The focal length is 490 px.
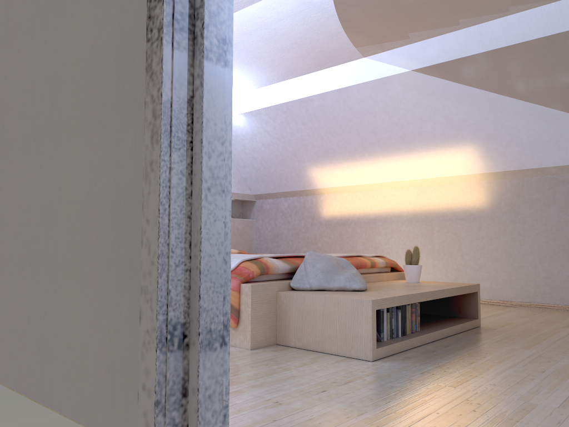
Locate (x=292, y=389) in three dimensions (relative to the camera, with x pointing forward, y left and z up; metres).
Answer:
(1.97, -0.03, -0.70)

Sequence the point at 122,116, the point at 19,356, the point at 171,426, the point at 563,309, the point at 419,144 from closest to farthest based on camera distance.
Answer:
the point at 171,426, the point at 122,116, the point at 19,356, the point at 563,309, the point at 419,144

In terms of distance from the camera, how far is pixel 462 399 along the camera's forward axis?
1.85 m

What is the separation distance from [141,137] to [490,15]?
11.2 ft

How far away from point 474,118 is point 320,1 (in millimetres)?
1893

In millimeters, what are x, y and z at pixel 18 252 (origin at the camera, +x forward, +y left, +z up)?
(2028, 1096, -161)

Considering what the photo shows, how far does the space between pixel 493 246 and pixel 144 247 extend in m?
4.48

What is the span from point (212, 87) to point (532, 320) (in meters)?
3.61

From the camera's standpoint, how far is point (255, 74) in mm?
5211

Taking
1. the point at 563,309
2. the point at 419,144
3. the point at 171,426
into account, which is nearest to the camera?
the point at 171,426

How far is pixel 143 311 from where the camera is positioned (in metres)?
1.10

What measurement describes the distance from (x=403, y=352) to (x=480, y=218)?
109 inches

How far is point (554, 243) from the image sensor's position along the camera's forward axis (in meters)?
4.53

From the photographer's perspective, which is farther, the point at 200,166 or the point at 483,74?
the point at 483,74

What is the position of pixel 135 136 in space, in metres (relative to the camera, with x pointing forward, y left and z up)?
(1.48, 0.45, 0.23)

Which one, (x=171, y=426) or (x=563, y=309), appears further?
(x=563, y=309)

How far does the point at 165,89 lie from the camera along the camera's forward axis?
111cm

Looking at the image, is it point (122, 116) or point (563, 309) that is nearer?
point (122, 116)

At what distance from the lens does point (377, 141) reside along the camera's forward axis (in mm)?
5328

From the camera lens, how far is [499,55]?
4.10 meters

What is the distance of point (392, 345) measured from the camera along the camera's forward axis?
8.54ft

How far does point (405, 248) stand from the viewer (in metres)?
5.52

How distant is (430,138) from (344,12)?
172 cm
